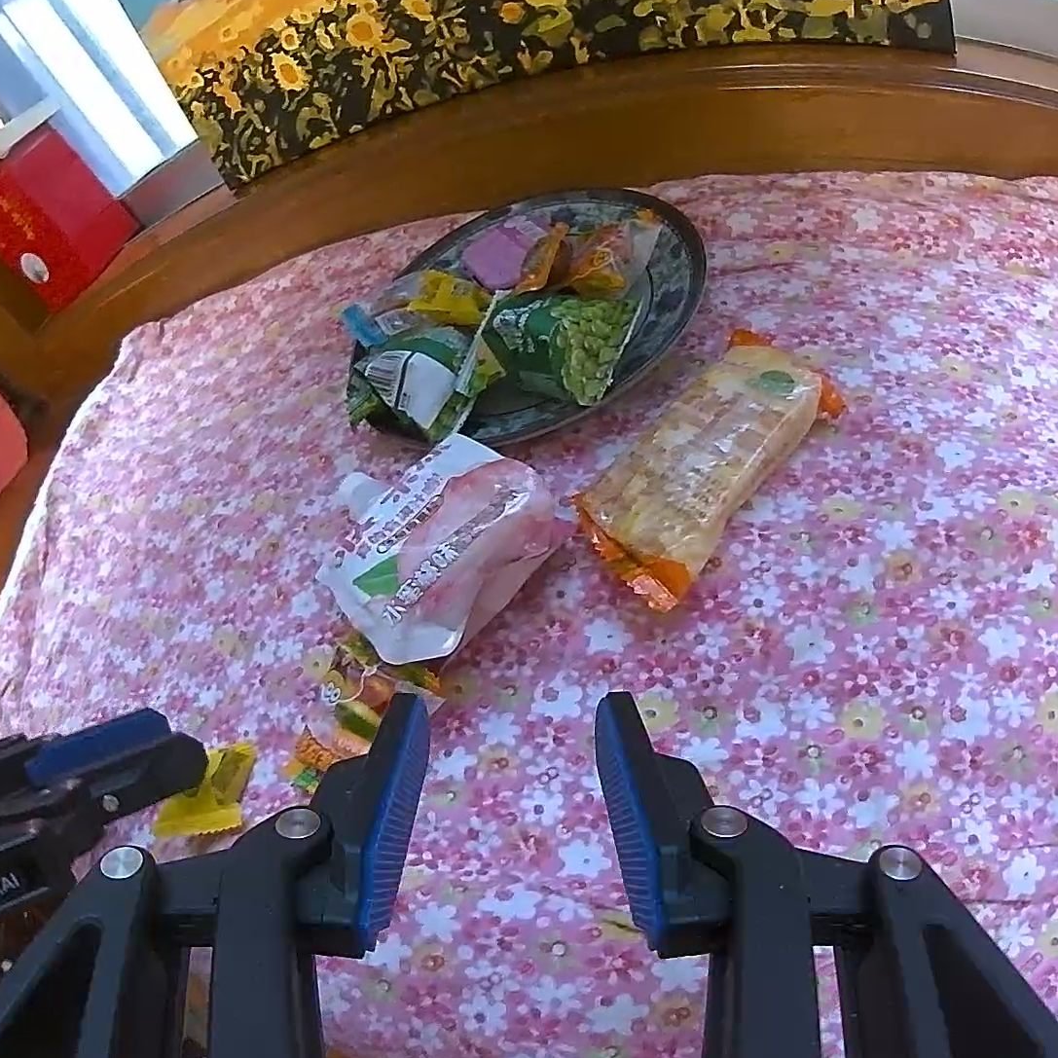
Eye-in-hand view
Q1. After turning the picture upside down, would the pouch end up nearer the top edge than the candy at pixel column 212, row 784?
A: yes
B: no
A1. B: no

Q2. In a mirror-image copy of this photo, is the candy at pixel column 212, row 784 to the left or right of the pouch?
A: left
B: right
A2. B: right

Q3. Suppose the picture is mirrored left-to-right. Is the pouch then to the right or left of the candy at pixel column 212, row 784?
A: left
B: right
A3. A: left

